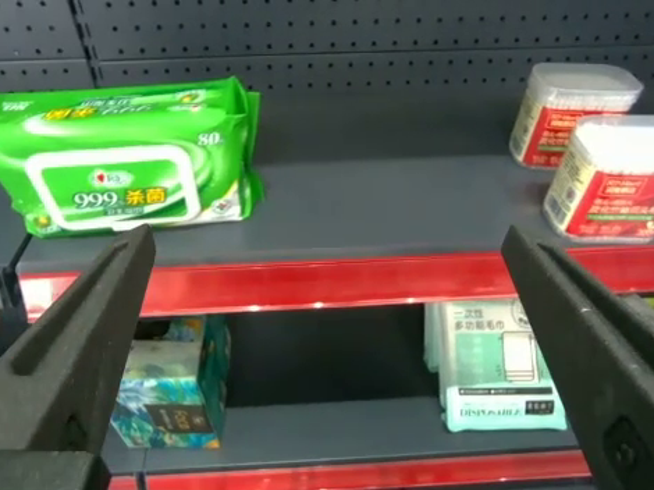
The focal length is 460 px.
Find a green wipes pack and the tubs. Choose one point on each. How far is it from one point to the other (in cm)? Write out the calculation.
Green wipes pack: at (117, 153), depth: about 31.7 cm
Tubs: at (625, 166), depth: about 31.4 cm
Difference across the image: about 35.3 cm
Depth difference = 31.7 - 31.4 = 0.3 cm
Straight-line distance = sqrt(difference across the image^2 + depth difference^2) = sqrt(35.3^2 + 0.3^2) = 35.3 cm
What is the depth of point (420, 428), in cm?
66.6
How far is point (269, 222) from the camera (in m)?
0.381
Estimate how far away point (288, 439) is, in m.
0.650
